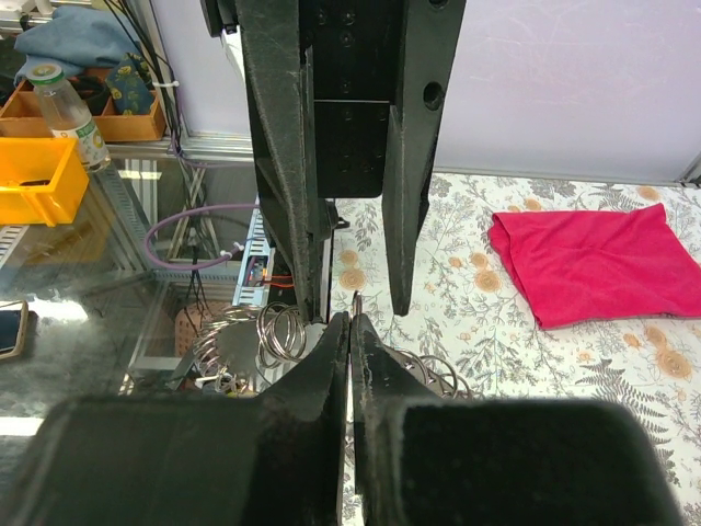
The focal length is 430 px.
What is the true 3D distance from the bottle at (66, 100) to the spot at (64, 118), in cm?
approximately 2.8 cm
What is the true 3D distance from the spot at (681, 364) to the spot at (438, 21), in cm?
approximately 63.0 cm
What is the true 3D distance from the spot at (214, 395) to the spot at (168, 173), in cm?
approximately 43.0 cm
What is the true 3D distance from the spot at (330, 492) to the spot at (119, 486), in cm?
approximately 4.0 cm
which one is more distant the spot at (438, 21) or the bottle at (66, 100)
the bottle at (66, 100)
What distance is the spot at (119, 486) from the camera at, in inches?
approximately 1.2 in
